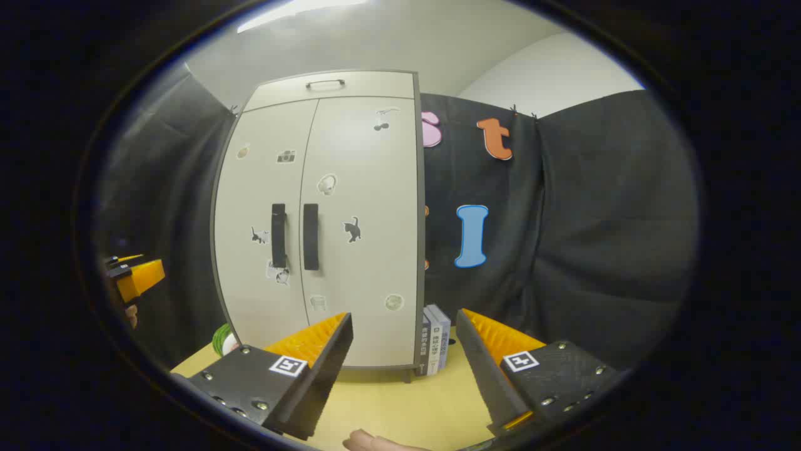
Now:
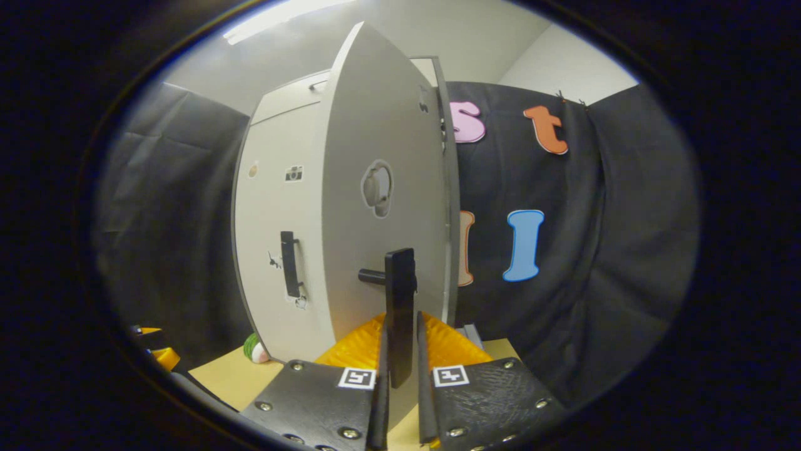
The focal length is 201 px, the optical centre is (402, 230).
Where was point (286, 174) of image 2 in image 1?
[279, 156]
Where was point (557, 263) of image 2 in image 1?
[502, 252]
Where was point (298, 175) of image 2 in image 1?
[290, 158]
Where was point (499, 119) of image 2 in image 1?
[454, 129]
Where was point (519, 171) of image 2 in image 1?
[467, 173]
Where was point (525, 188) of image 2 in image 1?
[472, 187]
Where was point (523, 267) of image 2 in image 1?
[472, 254]
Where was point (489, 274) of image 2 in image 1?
[442, 261]
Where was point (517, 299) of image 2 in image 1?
[467, 285]
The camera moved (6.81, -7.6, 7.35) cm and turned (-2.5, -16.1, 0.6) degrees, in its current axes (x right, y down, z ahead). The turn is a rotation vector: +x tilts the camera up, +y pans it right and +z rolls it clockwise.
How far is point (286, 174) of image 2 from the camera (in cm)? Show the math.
Same point in image 1: (279, 156)
Lens distortion: too large to triangulate
Estimated depth ≈ 35.5 cm
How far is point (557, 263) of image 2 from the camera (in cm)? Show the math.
Same point in image 1: (502, 252)
Lens distortion: too large to triangulate
Estimated depth ≈ 61.5 cm
